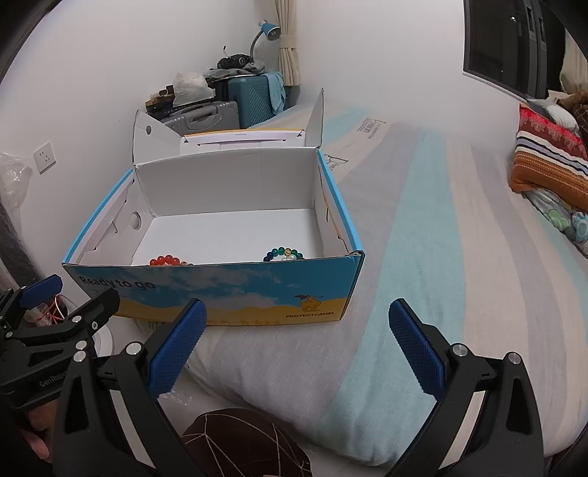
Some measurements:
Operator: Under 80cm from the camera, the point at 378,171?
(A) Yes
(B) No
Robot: (A)
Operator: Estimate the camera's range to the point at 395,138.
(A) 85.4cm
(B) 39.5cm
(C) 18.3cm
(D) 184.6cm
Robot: (A)
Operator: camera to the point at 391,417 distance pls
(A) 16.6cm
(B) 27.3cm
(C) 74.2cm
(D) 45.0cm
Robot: (A)
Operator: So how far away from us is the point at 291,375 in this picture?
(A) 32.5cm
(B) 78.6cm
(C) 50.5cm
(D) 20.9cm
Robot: (D)
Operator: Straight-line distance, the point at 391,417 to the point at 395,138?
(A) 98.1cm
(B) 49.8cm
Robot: (A)
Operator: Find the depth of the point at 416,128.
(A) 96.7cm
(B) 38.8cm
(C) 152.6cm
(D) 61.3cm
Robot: (A)
